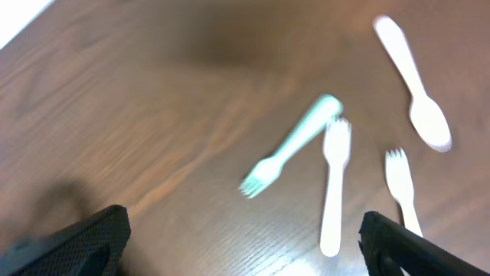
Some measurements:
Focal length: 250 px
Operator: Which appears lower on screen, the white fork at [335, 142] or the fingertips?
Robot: the fingertips
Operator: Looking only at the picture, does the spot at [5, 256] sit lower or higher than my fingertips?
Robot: lower
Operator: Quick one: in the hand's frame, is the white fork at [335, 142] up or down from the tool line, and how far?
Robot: 6.0 cm down
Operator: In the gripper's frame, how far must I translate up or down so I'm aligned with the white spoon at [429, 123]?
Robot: 3.3 cm down
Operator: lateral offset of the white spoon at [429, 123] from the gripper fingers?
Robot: 21.7 cm right
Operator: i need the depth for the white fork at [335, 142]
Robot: about 30.2 cm
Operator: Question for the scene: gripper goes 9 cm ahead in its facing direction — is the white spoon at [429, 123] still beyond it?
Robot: yes
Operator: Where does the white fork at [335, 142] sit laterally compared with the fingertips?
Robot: 11.2 cm right
